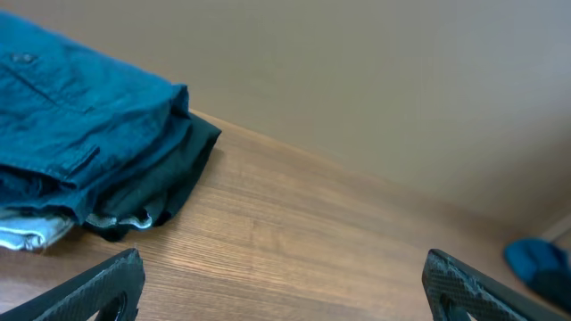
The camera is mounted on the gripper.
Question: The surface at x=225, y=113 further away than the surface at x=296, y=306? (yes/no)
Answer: Yes.

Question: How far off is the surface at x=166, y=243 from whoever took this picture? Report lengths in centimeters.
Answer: 30.0 centimeters.

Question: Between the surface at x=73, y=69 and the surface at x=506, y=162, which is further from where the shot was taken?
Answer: The surface at x=506, y=162.

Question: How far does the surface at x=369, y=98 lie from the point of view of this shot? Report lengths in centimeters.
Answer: 60.8 centimeters.

